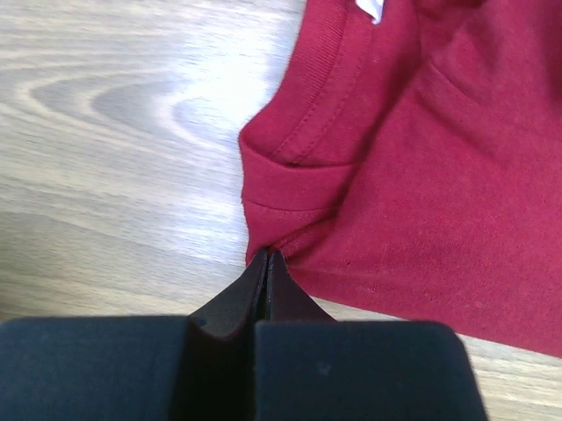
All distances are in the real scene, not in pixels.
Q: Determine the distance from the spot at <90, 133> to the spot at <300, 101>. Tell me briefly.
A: Looks like 3.7 inches.
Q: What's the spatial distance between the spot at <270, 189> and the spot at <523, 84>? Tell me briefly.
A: Roughly 4.0 inches in a straight line.
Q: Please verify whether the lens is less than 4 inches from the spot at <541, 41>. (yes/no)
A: no
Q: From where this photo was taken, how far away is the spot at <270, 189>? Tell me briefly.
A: Maybe 5.6 inches.
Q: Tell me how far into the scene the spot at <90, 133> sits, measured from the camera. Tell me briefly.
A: 5.9 inches or so.
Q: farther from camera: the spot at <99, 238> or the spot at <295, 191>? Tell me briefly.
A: Probably the spot at <99, 238>.
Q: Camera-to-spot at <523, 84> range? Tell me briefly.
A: Depth: 4.9 inches.
